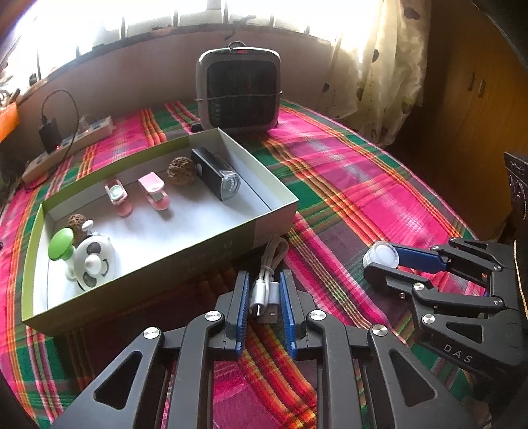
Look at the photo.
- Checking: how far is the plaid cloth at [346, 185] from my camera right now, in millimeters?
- 224 mm.
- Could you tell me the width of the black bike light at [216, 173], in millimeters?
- 30 mm.
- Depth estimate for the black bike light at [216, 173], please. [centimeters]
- 17.0 cm.
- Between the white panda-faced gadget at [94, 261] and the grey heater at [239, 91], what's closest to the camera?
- The white panda-faced gadget.
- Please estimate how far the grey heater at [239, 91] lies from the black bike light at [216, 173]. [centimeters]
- 14.1 cm.
